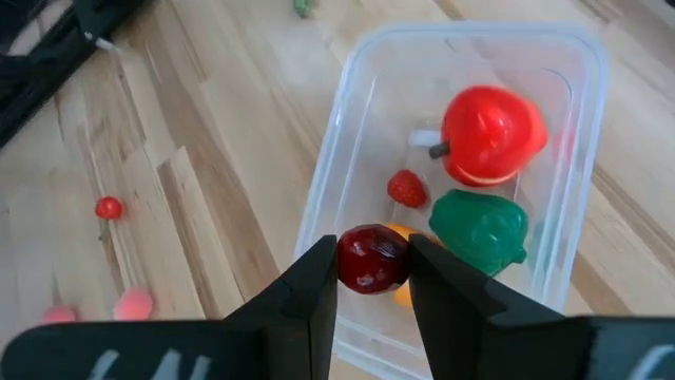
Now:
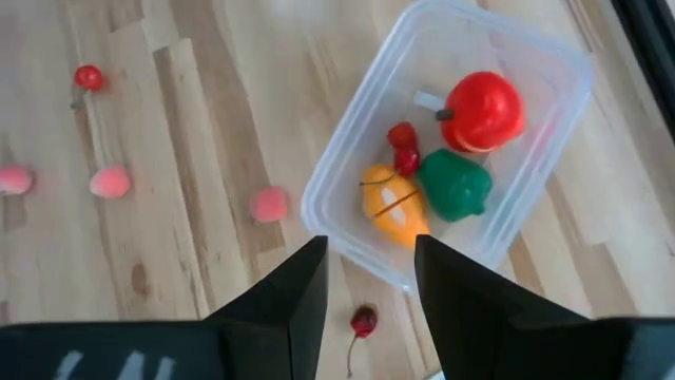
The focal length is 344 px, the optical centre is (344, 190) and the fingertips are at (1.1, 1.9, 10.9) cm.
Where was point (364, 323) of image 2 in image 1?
out of view
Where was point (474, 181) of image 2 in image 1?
[498, 219]
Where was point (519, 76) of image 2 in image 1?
[525, 81]
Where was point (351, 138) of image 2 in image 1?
[333, 199]
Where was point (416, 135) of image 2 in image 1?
[421, 182]
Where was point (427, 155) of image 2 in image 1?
[436, 202]
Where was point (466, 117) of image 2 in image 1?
[464, 145]
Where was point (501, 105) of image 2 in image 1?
[503, 119]
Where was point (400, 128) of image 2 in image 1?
[398, 177]
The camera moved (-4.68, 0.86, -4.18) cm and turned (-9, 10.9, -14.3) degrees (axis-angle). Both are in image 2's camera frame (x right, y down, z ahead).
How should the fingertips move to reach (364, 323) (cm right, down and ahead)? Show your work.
In image 1: out of view, so can't triangulate
Estimated depth ≈ 27.5 cm
Right of the camera = (x - centre x) · depth / focal length = (364 - 344) · 27.5 / 344 = 1.6 cm
Down from the camera = (y - centre y) · depth / focal length = (323 - 190) · 27.5 / 344 = 10.6 cm
From the fingertips = (right, down, depth) - fingertips = (1.6, 10.6, 27.5) - (1.1, 1.9, 10.9) = (0.5, 8.7, 16.6) cm
Between the fingers? no
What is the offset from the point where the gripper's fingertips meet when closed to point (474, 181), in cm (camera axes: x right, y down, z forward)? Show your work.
In image 1: (498, 219)
Lens distortion: small
Without the rotation = (498, 219) rotated by (9, -10.9, 14.3) degrees = (420, 192)
Disparity in x = 420 - 474 = -54 px
Pixels from centre = 420 - 344 = 76 px
Depth = (focal length · move right - pixels from centre · move ahead) / disparity = (344 · (-4.68) - 76 · (-4.18)) / (-54) = (-1609.92 - (-317.68)) / (-54) = -1292.24 / (-54) = 23.9 cm
Right of the camera = (x - centre x) · depth / focal length = (474 - 344) · 23.9 / 344 = 9.0 cm
Down from the camera = (y - centre y) · depth / focal length = (181 - 190) · 23.9 / 344 = -0.6 cm
From the fingertips = (right, down, depth) - fingertips = (9.0, -0.6, 23.9) - (1.1, 1.9, 10.9) = (7.9, -2.5, 13.0) cm
Between the fingers? no
